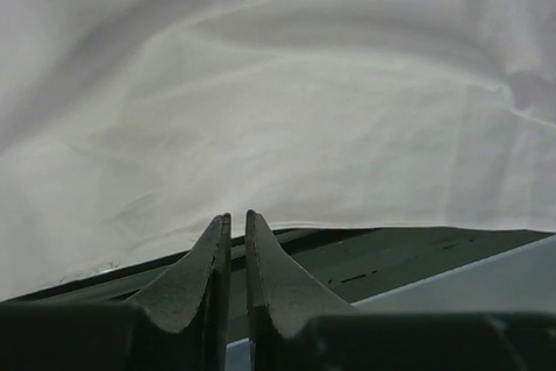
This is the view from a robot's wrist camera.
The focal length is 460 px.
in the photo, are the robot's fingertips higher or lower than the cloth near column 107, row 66 The robot's fingertips are lower in the photo.
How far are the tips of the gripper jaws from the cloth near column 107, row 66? It measures 8.9 cm.
